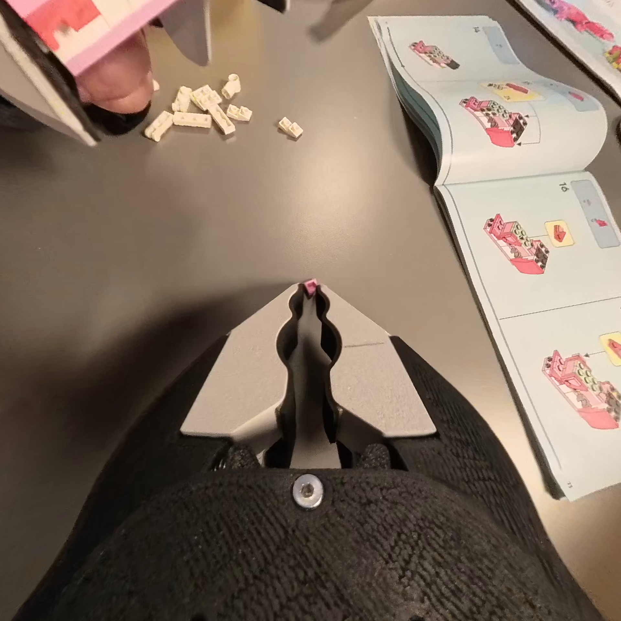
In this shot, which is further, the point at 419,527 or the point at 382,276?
the point at 382,276

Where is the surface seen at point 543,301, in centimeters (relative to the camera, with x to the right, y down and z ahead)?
(14.8, -0.5, 16.5)

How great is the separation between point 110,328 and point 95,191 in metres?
0.091

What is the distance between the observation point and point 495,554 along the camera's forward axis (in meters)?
0.042

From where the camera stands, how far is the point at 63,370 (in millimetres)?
132

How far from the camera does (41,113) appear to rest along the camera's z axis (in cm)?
6.5

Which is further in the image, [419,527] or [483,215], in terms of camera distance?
[483,215]

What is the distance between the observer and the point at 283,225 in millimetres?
167

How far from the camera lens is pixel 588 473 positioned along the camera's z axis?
0.446 ft

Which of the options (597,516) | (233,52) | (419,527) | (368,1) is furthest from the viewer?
(368,1)

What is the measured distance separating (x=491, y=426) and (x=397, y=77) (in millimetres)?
265

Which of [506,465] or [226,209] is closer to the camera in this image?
[506,465]

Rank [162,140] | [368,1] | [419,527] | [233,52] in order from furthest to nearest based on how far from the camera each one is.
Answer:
[368,1], [233,52], [162,140], [419,527]

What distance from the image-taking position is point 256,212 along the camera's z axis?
16.8cm

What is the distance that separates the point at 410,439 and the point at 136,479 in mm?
62

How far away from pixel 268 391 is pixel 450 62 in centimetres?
31.0

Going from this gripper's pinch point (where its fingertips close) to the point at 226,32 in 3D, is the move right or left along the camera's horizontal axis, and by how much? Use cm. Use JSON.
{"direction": "left", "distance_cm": 6.9}

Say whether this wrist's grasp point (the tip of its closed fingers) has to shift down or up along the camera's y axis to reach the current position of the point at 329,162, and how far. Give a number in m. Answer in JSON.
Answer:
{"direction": "up", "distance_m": 0.092}

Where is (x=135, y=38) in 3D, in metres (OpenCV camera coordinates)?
(-0.090, -0.140, 0.134)

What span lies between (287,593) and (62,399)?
0.485 feet

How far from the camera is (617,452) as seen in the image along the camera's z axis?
0.141 meters

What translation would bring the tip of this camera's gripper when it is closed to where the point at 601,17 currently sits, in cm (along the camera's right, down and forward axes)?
(29.6, -28.4, 11.1)

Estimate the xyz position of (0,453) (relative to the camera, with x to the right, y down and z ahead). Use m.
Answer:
(-0.142, 0.065, 0.119)

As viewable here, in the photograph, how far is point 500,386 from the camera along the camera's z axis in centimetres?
14.8

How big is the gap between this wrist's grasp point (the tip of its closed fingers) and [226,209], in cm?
7.5

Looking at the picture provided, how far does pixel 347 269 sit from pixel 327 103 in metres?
0.141

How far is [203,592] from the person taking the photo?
0.039 meters
